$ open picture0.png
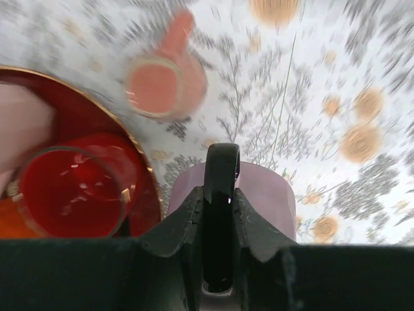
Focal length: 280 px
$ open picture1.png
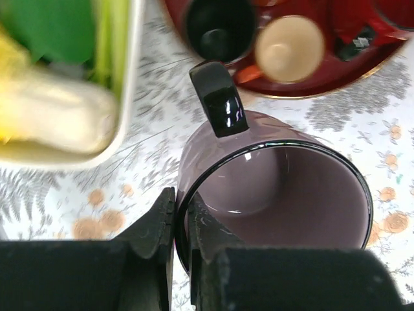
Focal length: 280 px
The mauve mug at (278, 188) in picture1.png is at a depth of 0.190 m.
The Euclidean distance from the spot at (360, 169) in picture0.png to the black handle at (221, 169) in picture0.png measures 0.244 m.
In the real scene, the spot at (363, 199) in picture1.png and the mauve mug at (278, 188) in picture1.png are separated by 0.064 m, point to point.
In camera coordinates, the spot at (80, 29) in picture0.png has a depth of 0.278 m.
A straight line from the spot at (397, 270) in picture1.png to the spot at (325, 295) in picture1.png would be 0.438 m long.
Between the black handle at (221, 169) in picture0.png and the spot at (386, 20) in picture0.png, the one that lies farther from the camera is the spot at (386, 20) in picture0.png.
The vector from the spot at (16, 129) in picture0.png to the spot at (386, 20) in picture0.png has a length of 0.345 m.
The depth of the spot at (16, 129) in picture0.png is 0.232 m.
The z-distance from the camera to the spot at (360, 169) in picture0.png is 0.300 m.
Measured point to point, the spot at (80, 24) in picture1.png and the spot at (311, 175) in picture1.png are 0.253 m apart.
